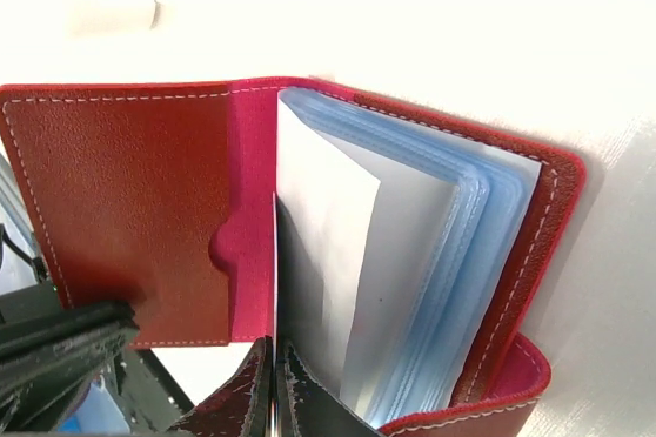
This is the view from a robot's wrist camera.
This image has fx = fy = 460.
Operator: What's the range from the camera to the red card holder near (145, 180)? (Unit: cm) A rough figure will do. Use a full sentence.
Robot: The depth of the red card holder near (145, 180) is 14 cm.
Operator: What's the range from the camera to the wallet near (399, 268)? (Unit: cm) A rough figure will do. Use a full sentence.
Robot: The depth of the wallet near (399, 268) is 10 cm.
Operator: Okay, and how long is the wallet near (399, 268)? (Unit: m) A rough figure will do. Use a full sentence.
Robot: Based on the photo, the length of the wallet near (399, 268) is estimated at 0.14 m.
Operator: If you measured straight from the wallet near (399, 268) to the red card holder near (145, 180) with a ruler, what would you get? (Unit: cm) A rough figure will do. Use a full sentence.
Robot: The straight-line distance between the wallet near (399, 268) and the red card holder near (145, 180) is 8 cm.
